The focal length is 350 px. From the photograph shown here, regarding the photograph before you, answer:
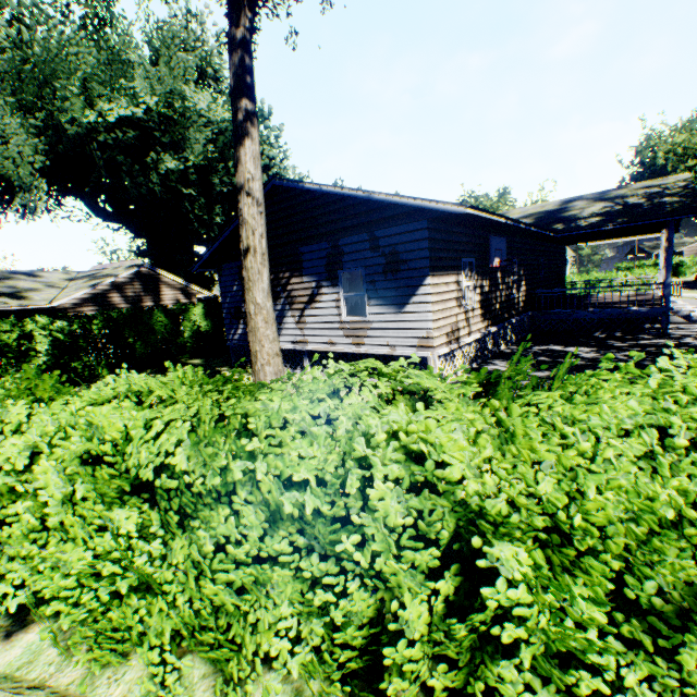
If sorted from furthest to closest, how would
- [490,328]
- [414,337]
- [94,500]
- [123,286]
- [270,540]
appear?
[123,286]
[490,328]
[414,337]
[94,500]
[270,540]

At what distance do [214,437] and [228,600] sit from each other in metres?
1.02

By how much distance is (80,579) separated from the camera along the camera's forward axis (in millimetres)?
2711

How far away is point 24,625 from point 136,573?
2410 millimetres

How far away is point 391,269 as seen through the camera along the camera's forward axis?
9.70 m

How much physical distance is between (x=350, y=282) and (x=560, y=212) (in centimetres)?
1172

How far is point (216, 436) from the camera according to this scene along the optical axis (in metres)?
2.15

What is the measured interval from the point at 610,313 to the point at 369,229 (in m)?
11.8

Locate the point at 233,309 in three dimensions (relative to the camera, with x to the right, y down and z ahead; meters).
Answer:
(-4.98, -1.67, 15.09)

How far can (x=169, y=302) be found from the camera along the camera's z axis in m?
25.3

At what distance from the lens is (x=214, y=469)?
7.21ft

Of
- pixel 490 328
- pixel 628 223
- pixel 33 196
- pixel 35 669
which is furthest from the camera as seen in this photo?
pixel 33 196

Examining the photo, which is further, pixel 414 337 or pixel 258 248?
pixel 414 337

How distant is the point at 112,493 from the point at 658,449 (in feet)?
10.8

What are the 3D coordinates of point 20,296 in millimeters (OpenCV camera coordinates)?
(-15929, -2510, 16906)

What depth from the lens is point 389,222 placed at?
373 inches

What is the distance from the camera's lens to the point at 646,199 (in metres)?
14.9

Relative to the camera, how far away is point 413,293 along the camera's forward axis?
30.8ft

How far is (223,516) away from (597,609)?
7.22 ft

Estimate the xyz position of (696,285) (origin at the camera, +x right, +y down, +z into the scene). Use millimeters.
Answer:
(35725, -6429, 35781)

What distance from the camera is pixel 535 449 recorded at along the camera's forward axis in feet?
5.38

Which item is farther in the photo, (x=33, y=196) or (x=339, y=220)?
(x=33, y=196)

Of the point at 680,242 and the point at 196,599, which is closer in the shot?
the point at 196,599
